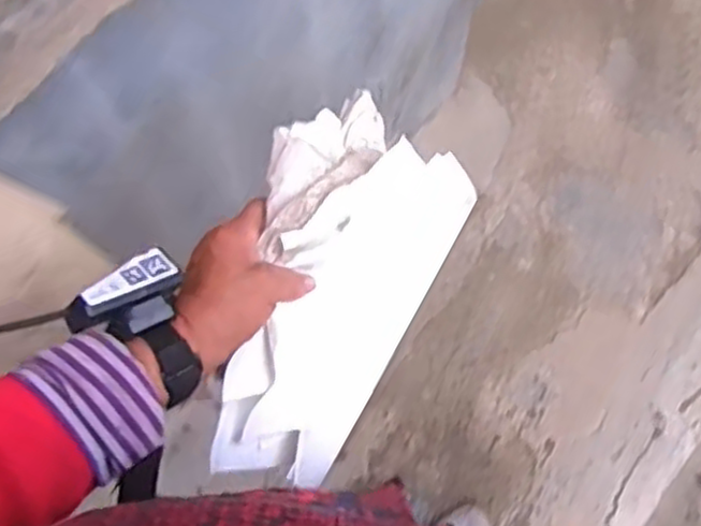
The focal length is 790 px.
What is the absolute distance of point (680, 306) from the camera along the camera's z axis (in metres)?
1.332

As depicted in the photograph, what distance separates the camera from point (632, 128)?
1.427 m

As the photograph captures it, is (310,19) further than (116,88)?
Yes

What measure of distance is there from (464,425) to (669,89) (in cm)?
72.5

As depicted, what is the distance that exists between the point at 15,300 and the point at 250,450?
19.8 cm

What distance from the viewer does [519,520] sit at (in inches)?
49.05

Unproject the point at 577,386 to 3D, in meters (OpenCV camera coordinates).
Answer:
(0.378, 0.207, 1.308)

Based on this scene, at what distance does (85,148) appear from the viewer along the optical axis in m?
0.642

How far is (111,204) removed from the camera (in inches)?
28.77

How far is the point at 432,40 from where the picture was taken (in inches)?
44.08

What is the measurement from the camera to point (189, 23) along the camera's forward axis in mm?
641

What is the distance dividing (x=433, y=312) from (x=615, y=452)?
1.217 ft

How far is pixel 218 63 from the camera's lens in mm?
728

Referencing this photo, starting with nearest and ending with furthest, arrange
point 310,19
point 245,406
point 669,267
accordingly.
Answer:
point 245,406 → point 310,19 → point 669,267

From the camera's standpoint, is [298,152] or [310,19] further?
[310,19]

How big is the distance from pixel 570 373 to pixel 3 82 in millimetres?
1021

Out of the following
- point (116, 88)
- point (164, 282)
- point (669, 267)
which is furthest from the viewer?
point (669, 267)

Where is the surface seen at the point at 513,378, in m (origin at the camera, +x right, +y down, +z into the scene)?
(0.274, 0.194, 1.321)

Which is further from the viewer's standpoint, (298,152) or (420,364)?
(420,364)

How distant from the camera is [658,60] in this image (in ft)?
4.772

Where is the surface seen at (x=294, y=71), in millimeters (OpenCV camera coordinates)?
(-61, -208, 862)

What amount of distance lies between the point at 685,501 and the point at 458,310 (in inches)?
20.73

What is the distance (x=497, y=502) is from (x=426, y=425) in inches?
6.48
